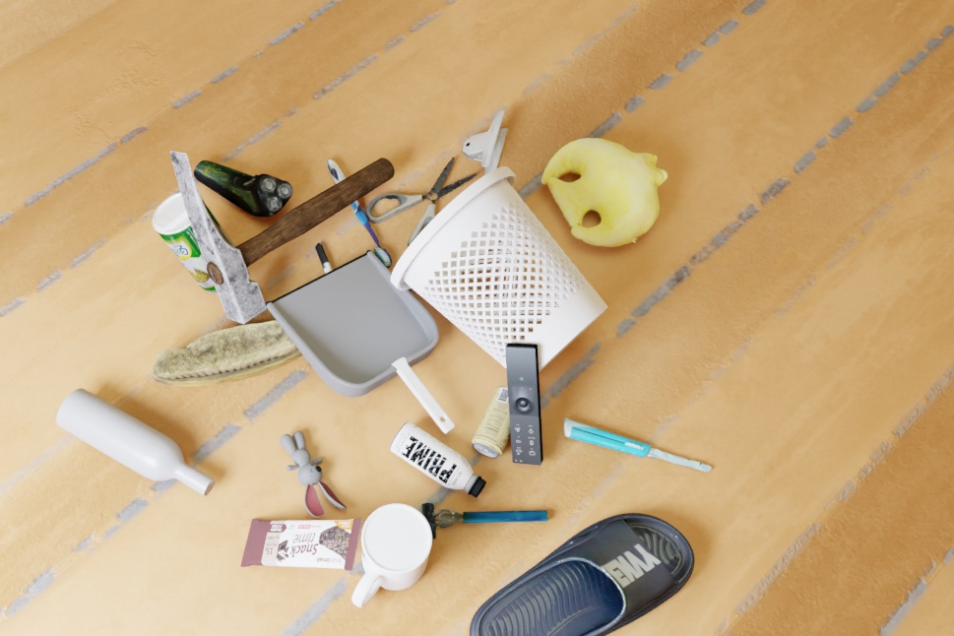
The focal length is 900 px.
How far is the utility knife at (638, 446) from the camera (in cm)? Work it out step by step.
Edge pixels: (563, 426), (709, 472)
Physical size across the view ~ 18.1 cm
Size in the image = sqrt((709 - 563)**2 + (472 - 426)**2) = 153 px
Distance from the camera = focal length * physical size / size in the image = 900 * 18.1 / 153 = 106.5 cm
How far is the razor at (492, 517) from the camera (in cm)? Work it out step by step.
Edge pixels: (421, 512), (548, 519)
Physical size across the view ~ 14.4 cm
Size in the image = sqrt((548 - 421)**2 + (519 - 512)**2) = 127 px
Distance from the camera = focal length * physical size / size in the image = 900 * 14.4 / 127 = 102.0 cm
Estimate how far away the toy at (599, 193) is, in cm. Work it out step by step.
Edge pixels: (541, 178), (667, 178)
Physical size across the view ~ 16.7 cm
Size in the image = 667 - 541 = 126 px
Distance from the camera = focal length * physical size / size in the image = 900 * 16.7 / 126 = 119.3 cm
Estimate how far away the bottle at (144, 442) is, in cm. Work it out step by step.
Edge pixels: (61, 402), (211, 489)
Physical size across the view ~ 19.9 cm
Size in the image = sqrt((211 - 61)**2 + (489 - 402)**2) = 173 px
Distance from the camera = focal length * physical size / size in the image = 900 * 19.9 / 173 = 103.5 cm
